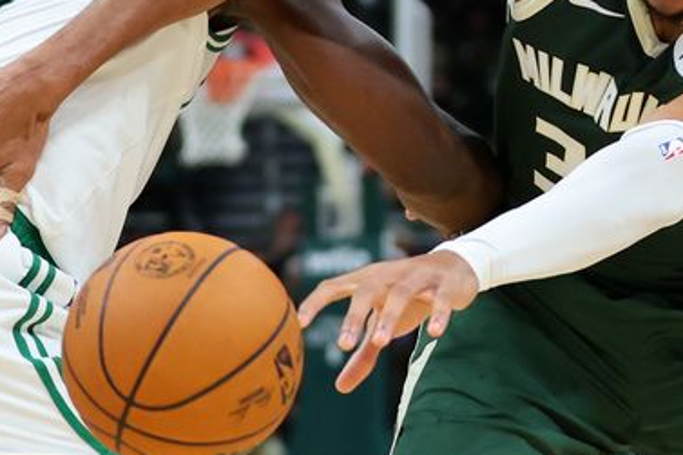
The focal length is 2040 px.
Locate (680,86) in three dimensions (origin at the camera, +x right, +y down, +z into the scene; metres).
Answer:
(0.63, -0.26, 3.76)

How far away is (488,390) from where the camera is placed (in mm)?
3926

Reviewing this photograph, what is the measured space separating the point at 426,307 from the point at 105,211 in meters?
0.83

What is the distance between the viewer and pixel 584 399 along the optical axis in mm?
3991

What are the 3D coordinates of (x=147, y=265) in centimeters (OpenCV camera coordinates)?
(-30, 6, 318)

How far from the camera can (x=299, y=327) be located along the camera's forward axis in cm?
317

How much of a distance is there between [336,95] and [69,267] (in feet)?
2.42

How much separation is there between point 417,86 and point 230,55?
234 inches

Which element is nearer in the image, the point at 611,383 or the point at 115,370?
the point at 115,370

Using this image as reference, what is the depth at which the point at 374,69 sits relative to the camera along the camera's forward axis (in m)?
4.04

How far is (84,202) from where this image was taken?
358 centimetres

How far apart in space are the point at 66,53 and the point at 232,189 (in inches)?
394

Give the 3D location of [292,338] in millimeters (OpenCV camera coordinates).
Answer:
(-76, 173, 3213)

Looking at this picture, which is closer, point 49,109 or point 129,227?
point 49,109

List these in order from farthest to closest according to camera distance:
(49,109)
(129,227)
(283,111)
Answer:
(129,227) > (283,111) > (49,109)

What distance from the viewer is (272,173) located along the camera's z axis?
36.9 ft

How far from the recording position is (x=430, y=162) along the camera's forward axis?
4026 millimetres

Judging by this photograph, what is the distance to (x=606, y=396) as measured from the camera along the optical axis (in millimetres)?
4006

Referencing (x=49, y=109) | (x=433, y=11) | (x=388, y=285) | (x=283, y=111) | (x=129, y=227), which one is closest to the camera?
(x=388, y=285)

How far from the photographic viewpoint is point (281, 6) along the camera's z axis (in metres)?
3.97

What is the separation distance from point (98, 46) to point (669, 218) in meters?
1.03

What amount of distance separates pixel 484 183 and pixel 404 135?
20 cm

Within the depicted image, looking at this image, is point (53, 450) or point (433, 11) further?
point (433, 11)
